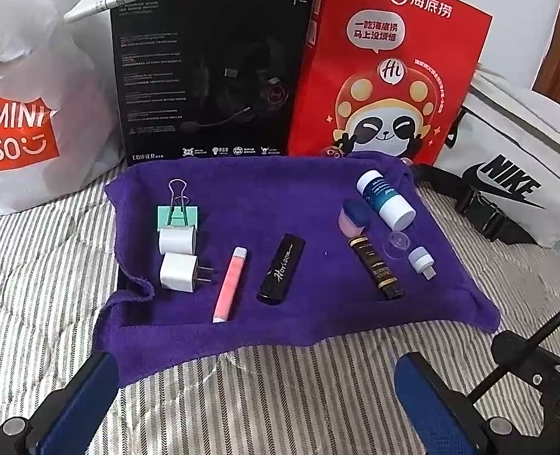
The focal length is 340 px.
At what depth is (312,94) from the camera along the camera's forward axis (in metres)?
0.367

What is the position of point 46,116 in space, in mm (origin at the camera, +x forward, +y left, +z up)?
(241, 211, 109)

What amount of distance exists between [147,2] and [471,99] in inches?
16.75

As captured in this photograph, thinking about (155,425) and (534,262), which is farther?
(534,262)

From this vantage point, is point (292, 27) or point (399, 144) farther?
point (399, 144)

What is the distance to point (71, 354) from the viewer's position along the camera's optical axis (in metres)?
0.229

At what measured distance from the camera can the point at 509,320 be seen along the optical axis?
321mm

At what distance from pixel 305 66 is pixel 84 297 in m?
0.335

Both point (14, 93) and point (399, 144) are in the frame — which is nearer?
point (14, 93)

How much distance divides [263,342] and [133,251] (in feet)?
0.451

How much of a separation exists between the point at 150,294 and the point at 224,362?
8.2cm

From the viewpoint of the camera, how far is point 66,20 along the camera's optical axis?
7.44 inches

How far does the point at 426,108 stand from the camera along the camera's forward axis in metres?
0.398

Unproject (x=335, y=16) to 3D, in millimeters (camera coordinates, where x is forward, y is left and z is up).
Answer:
(299, -62, 222)

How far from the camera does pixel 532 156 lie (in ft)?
1.235

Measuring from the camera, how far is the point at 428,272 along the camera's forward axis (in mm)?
330

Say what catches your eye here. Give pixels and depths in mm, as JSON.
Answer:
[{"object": "black Horizon case", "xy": [282, 269], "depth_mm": 304}, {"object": "pink tube", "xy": [230, 284], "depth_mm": 280}, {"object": "green binder clip", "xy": [178, 214], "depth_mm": 326}, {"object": "striped bedcover", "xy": [290, 426], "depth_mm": 222}]

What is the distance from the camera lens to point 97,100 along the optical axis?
1.011 feet
